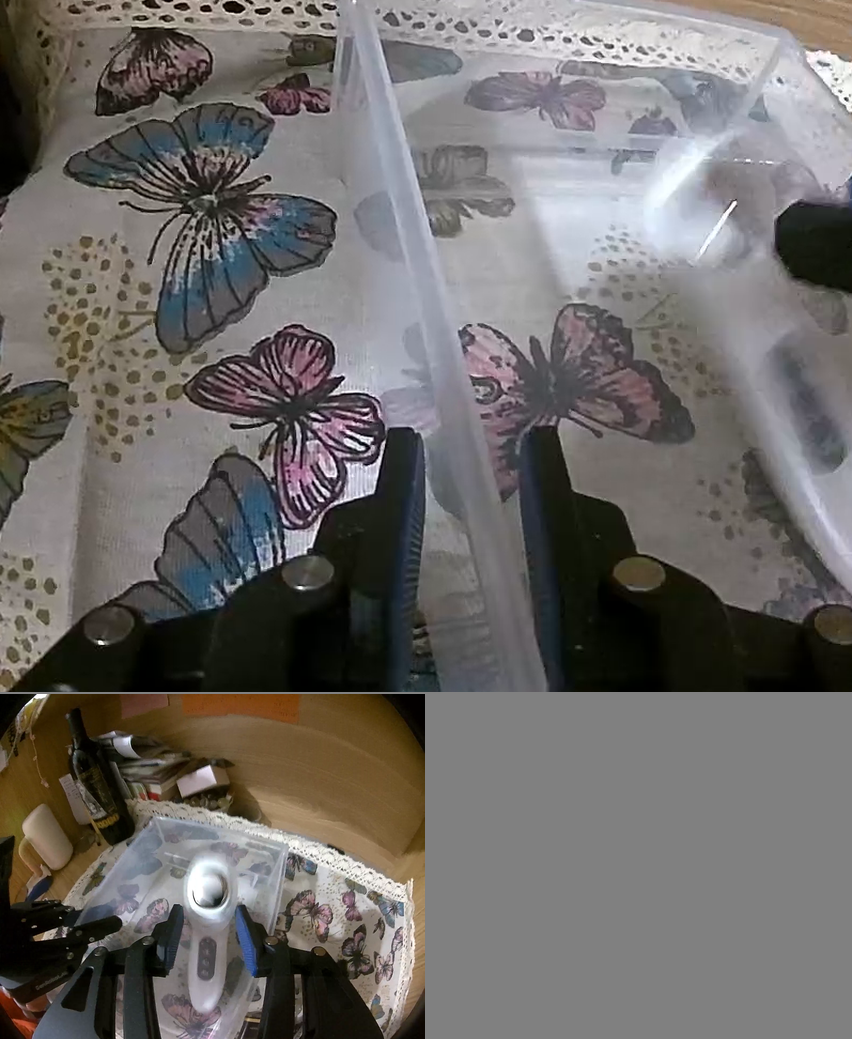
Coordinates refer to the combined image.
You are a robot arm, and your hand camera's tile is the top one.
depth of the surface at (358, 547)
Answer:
About 3.4 in.
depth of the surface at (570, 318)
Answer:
About 7.8 in.
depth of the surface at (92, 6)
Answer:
About 7.8 in.
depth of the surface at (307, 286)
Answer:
About 7.4 in.
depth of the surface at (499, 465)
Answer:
About 6.6 in.
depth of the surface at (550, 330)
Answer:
About 7.6 in.
